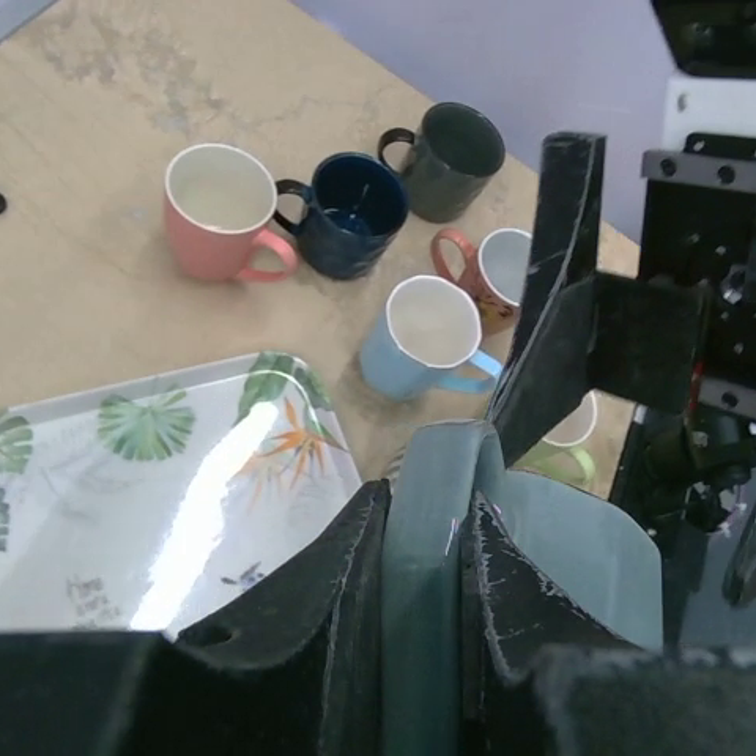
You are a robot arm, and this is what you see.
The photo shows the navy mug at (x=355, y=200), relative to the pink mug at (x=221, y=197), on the right.
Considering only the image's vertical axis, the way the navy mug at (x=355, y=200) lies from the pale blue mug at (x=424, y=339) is up.
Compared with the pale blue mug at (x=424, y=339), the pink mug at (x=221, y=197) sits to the left in the photo.
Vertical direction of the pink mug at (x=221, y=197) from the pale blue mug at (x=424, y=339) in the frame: up
